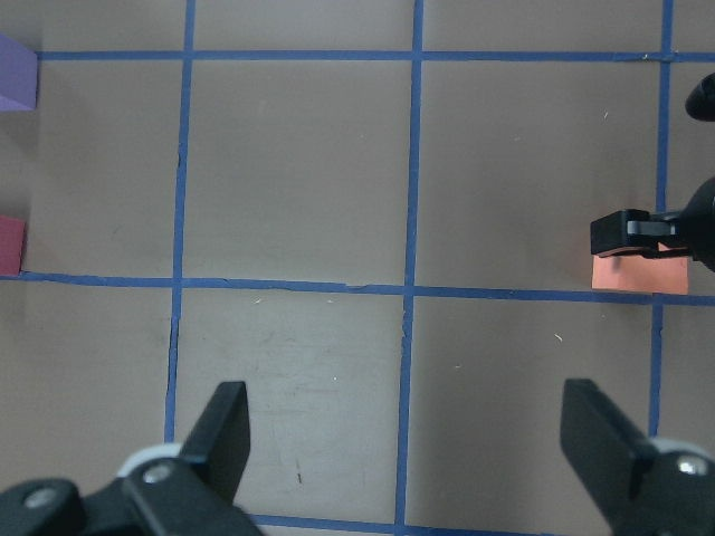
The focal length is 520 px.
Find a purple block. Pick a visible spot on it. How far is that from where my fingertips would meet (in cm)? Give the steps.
Where the fingertips would meet: pixel (404, 392), depth ~ 15.9 cm
Purple block: pixel (18, 61), depth ~ 53.2 cm
Ahead = object depth - fingertip depth = 53.2 - 15.9 = 37.3 cm
Right of the fingertips ~ -36.9 cm
Down from the fingertips ~ -24.8 cm
Distance = sqrt(ahead**2 + right**2 + down**2) = sqrt(37.3**2 + (-36.9)**2 + (-24.8)**2) = 58.0 cm
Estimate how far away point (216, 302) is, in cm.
53.9
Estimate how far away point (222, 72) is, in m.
0.55
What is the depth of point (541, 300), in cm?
51.5
